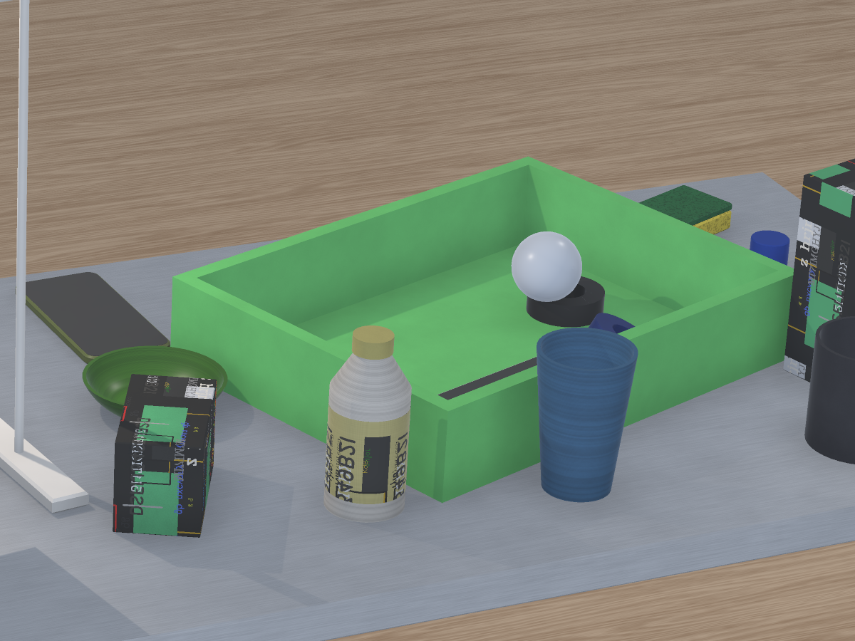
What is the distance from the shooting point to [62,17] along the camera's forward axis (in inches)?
220.18

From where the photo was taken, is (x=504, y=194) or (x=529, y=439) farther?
(x=504, y=194)

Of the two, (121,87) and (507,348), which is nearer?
(507,348)

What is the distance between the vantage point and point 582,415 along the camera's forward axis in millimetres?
2750

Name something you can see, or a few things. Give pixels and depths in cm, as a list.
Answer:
- cup (582, 409): 274.8 cm

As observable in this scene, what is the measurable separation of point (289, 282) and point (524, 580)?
1.382 feet

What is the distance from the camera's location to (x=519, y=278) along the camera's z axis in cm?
303.5

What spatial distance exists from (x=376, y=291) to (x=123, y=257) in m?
1.76

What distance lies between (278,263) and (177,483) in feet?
1.15

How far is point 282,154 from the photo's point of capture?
203.09 inches

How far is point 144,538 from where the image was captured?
270.0 centimetres

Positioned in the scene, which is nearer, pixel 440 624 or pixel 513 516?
pixel 513 516

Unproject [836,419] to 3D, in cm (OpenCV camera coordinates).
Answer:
(30.9, 7.5, 286.2)

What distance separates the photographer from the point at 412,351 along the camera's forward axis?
3.00 metres

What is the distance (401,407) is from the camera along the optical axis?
8.902 feet

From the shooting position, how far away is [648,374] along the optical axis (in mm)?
2905

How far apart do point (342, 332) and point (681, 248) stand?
0.29m

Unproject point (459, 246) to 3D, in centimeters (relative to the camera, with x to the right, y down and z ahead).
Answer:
(2.7, -6.2, 314.9)
